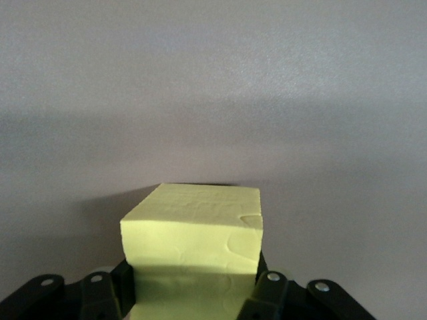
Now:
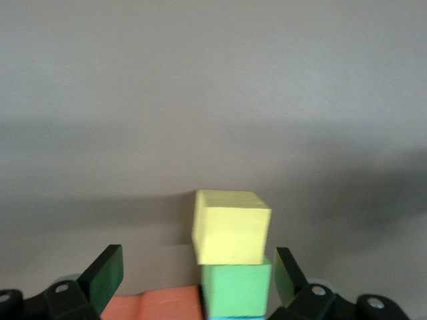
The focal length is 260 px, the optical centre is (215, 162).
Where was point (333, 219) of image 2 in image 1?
[365, 219]
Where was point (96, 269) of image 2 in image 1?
on the gripper
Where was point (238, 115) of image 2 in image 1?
[199, 50]
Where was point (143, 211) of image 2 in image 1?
[40, 236]
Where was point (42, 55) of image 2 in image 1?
out of view
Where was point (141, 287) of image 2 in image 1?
out of view
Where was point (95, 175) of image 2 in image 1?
out of view
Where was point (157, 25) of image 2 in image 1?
out of view
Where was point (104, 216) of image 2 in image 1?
out of view
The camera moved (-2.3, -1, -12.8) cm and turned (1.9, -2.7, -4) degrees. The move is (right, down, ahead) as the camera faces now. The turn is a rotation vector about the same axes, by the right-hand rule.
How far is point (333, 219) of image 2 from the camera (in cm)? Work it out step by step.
Match in image 1: (365, 219)
Lens distortion: small
Without the rotation = (365, 219) rotated by (-1.9, 2.7, 4) degrees = (378, 241)
Shift in x = 378 - 333 = 45 px
Pixels from centre = 378 - 215 = 163 px
Depth = (focal length · move right - pixels from centre · move ahead) / shift = (260 · (-2.3) - 163 · (-12.8)) / 45 = (-598 - (-2086.4)) / 45 = 1488.4 / 45 = 33.1 cm
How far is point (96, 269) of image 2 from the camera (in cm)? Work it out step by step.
Match in image 1: it moves with the camera, so can't triangulate
Depth ≈ 12.0 cm
